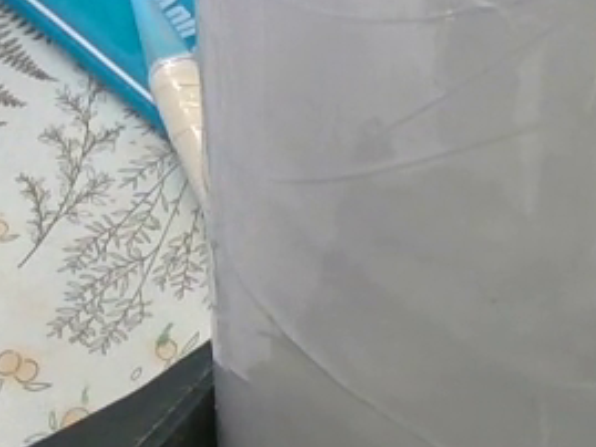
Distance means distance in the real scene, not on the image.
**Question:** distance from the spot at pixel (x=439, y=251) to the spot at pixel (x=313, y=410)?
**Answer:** around 22 millimeters

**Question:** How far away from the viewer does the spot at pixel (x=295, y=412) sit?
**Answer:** around 90 millimeters

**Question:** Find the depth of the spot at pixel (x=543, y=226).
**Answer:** around 76 millimeters

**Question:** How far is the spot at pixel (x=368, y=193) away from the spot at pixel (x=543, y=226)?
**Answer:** around 16 millimeters

